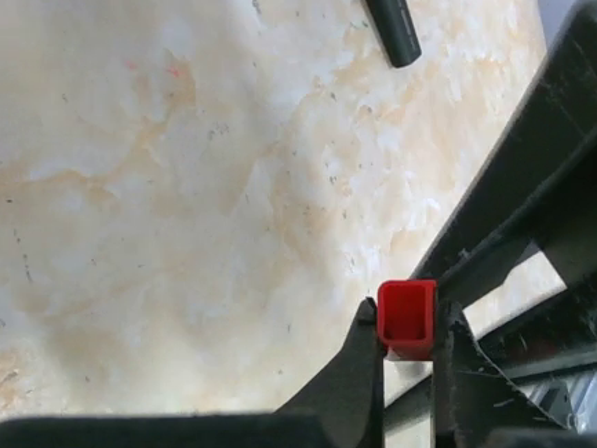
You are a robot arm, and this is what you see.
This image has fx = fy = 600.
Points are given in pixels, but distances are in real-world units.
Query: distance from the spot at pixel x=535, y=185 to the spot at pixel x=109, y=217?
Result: 13.7 cm
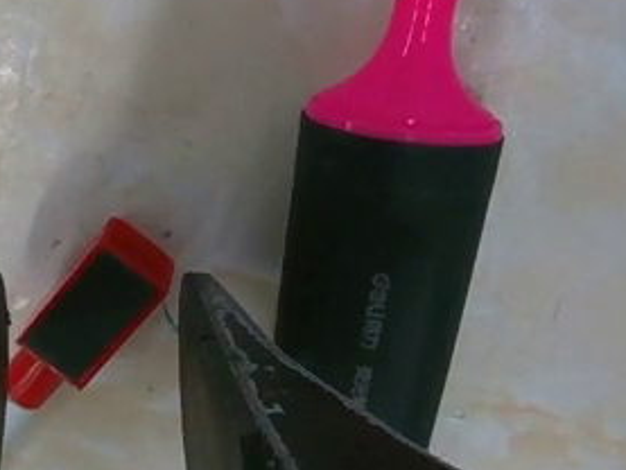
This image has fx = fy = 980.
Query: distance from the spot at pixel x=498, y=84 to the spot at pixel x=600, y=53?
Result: 1.4 cm
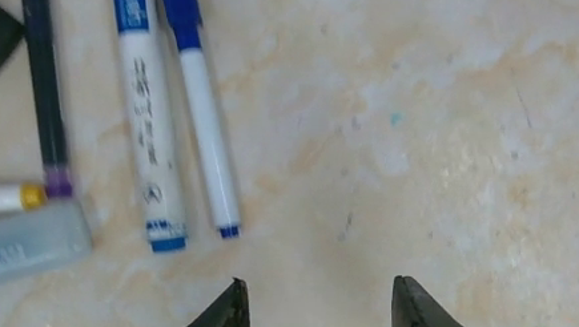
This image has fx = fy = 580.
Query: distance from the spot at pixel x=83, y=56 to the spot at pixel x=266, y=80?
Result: 7.0 cm
